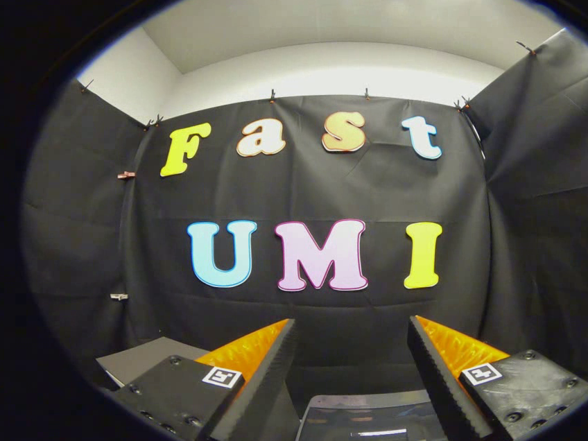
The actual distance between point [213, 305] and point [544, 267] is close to 51.4 inches.
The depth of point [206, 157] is 40.5 inches.
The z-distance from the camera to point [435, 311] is 27.6 inches.
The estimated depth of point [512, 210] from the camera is 22.5 inches.
